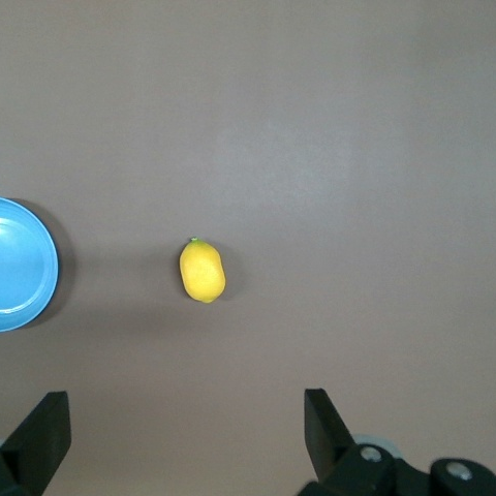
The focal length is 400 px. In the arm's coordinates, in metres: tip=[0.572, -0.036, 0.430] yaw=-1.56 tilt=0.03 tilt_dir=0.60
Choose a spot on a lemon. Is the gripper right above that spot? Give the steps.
Lemon: at (204, 278)
Spot straight below the gripper: (208, 268)
Offset right in the image ≈ -0.006 m
Offset up in the image ≈ -0.014 m
Image right, in the arm's axes = (cos(yaw), sin(yaw)) = (cos(-1.56), sin(-1.56)) = (0.011, -1.000)
Image up, in the arm's axes = (-sin(yaw), cos(yaw)) = (1.000, 0.011)
Move = offset right * image right + offset up * image up = -0.006 * (0.011, -1.000) + (-0.014) * (1.000, 0.011) = (-0.014, 0.006) m
Target = tip + move = (0.572, -0.036) + (-0.014, 0.006) = (0.558, -0.030) m
Distance to move = sqrt((-0.014)^2 + 0.006^2) = 0.015 m
Lined up (within 0.02 m)? 0.015 < 0.02, so yes
